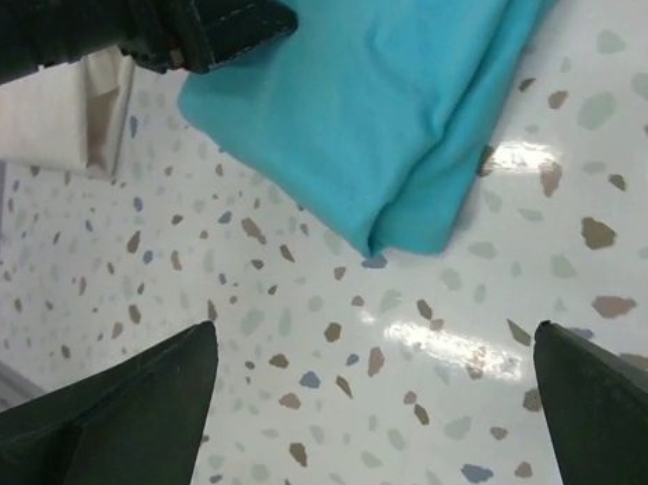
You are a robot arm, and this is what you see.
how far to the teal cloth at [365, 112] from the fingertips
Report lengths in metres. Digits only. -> 0.205
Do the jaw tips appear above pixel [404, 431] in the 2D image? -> yes
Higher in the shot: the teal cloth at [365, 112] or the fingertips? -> the teal cloth at [365, 112]
